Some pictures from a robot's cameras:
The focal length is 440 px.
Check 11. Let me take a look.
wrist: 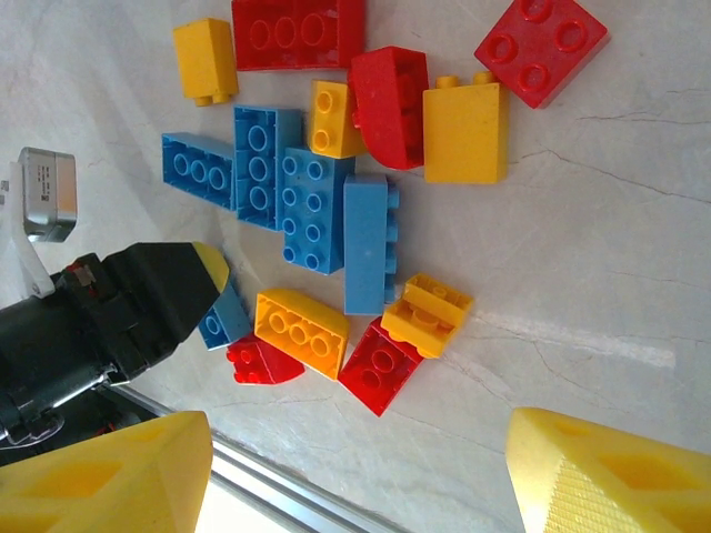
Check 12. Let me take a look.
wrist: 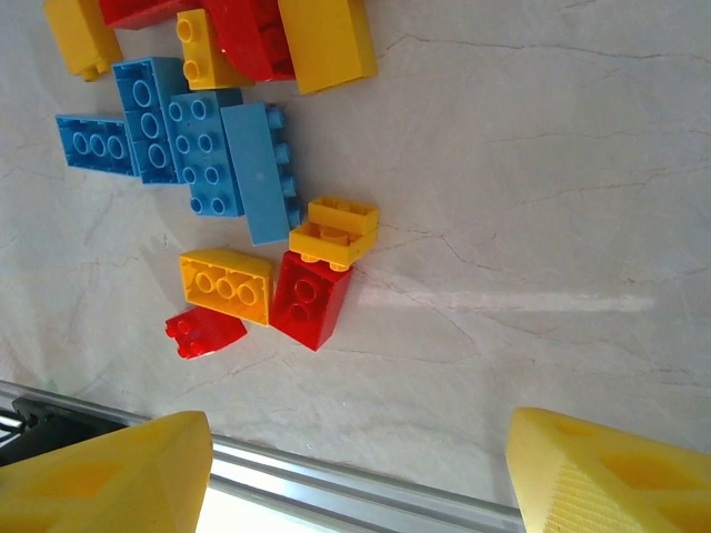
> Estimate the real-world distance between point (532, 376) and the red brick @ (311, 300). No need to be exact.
About 11 cm
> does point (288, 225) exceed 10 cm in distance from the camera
Yes
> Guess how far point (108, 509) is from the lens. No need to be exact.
About 6 cm
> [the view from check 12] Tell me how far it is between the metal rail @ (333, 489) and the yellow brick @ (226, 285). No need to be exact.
About 17 cm
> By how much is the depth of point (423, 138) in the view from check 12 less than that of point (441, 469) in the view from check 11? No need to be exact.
7 cm
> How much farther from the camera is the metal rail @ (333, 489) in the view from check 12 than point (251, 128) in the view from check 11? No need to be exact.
8 cm
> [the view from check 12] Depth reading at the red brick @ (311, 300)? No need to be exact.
About 23 cm
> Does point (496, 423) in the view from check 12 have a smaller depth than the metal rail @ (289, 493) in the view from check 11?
Yes
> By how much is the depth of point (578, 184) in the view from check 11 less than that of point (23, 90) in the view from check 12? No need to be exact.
13 cm
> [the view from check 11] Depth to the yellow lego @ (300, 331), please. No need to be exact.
About 26 cm
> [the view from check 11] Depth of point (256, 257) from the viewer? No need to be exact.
About 29 cm
